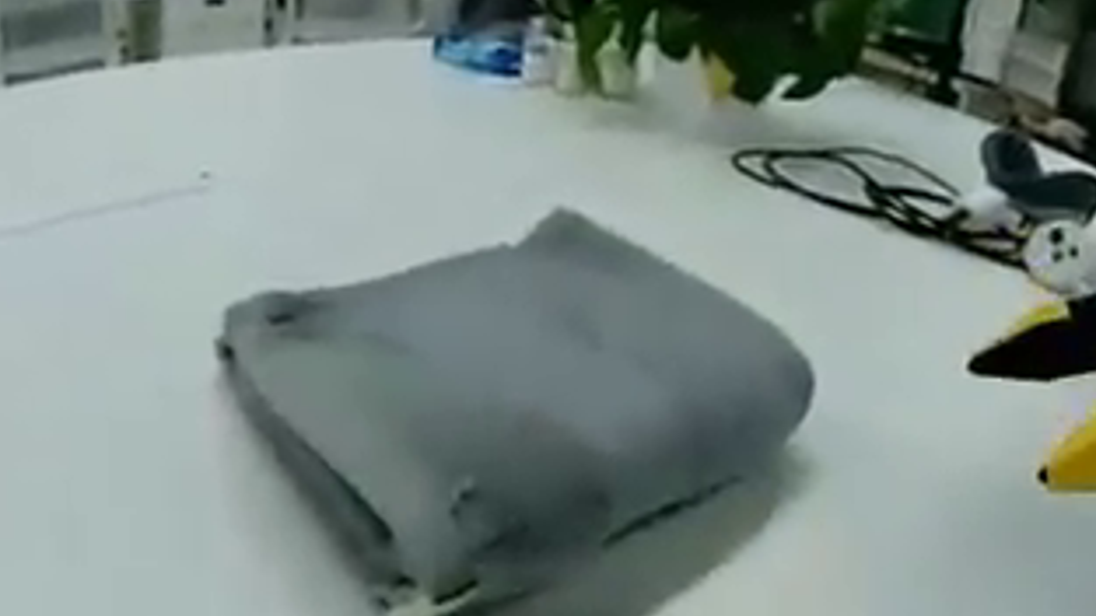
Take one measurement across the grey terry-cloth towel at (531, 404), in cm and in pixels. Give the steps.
True span ≈ 18.8 cm
Opposite edges: (292, 471), (781, 335)
Apparent span = √((781 - 292)² + (471 - 335)²) = 508 px
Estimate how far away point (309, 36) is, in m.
2.49
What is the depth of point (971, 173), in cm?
91.1
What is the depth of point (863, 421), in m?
0.33
